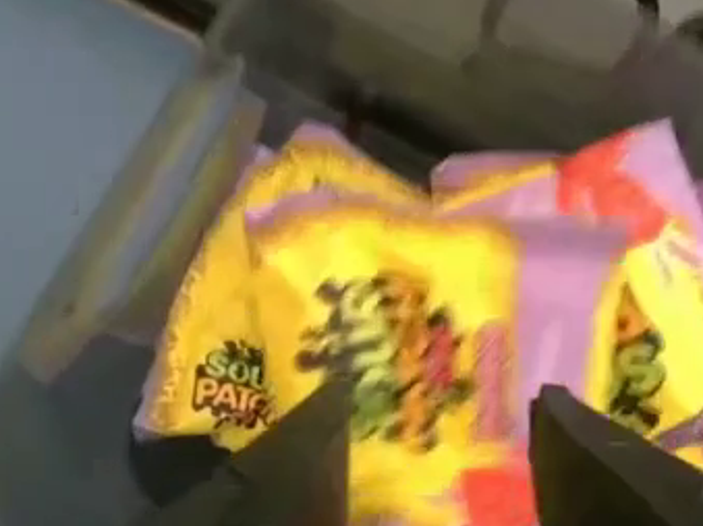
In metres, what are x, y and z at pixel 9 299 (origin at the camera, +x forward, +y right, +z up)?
(0.168, -0.084, -0.009)

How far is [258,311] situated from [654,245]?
0.271ft

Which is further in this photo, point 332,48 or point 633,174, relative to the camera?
point 332,48

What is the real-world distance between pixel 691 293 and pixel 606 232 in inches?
0.85

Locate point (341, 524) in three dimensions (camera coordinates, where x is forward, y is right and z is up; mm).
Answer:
(89, -1, -35)

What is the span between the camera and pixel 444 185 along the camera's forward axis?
160 mm

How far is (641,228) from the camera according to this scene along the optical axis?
0.137 metres

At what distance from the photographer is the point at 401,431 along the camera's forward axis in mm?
127

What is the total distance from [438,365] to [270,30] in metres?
0.111

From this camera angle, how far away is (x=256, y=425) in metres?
0.138

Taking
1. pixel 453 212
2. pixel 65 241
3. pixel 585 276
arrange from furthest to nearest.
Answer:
pixel 65 241 > pixel 453 212 > pixel 585 276

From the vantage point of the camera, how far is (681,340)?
132mm

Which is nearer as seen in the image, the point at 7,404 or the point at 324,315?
the point at 324,315

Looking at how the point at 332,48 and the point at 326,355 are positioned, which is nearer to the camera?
the point at 326,355

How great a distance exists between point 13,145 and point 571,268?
142mm

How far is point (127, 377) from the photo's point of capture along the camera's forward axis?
16.8 cm

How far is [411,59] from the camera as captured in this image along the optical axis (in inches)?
7.63

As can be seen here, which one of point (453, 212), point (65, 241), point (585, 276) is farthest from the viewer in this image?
point (65, 241)

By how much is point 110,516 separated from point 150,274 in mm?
60

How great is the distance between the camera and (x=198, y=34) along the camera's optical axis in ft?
0.645

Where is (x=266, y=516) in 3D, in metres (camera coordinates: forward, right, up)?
(0.062, -0.008, -0.024)

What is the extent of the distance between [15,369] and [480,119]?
0.460ft

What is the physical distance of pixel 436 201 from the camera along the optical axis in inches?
6.27
